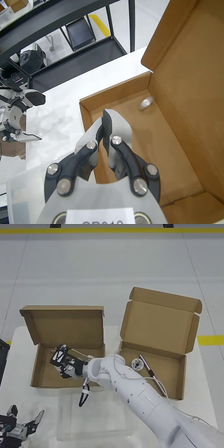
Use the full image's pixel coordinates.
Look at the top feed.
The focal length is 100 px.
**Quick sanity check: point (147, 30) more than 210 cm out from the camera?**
No.

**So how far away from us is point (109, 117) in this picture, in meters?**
0.105 m.

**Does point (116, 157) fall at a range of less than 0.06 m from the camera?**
No.

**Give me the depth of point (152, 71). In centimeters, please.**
25.2 cm.

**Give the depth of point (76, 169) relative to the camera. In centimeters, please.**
6.6 cm.

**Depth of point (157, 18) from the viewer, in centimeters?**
148.3 cm.

